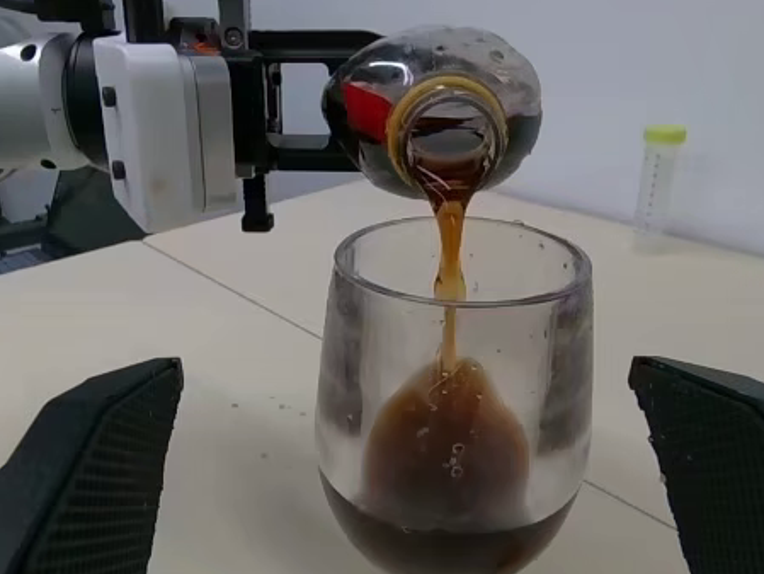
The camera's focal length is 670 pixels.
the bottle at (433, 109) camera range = 16.1 cm.
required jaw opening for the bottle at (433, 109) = 4.9 cm.
